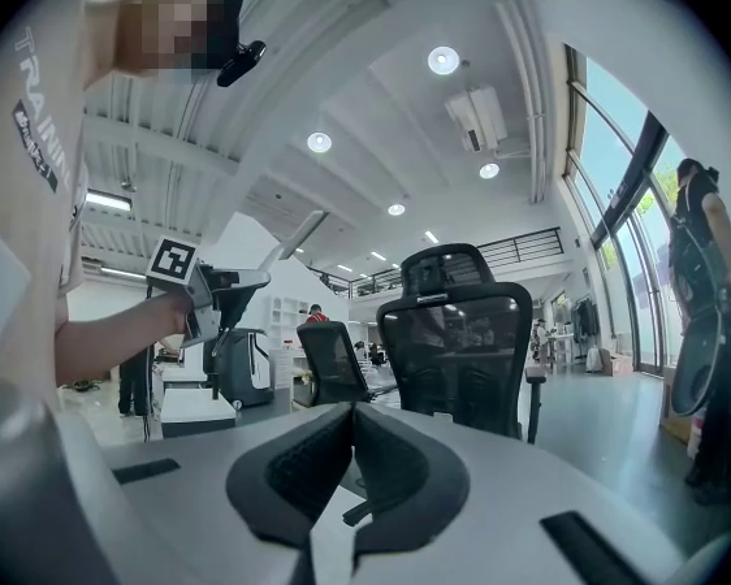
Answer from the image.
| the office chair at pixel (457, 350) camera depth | 0.57 metres |
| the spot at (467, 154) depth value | 4.18 metres |
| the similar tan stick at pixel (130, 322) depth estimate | Not in frame |
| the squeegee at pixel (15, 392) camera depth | Not visible |
